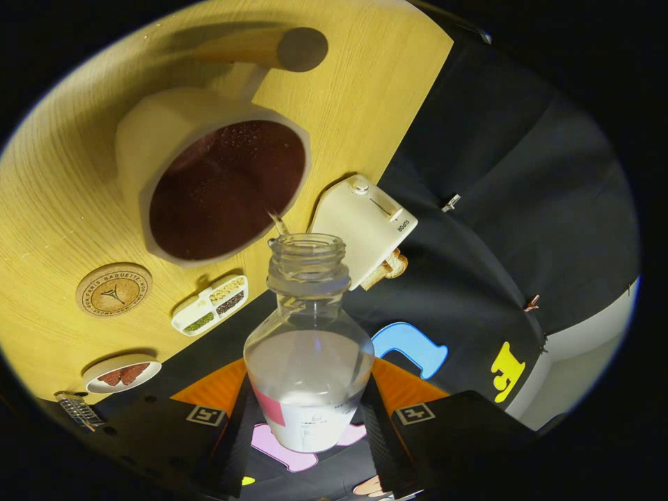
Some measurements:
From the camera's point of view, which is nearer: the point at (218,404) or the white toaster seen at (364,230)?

point at (218,404)

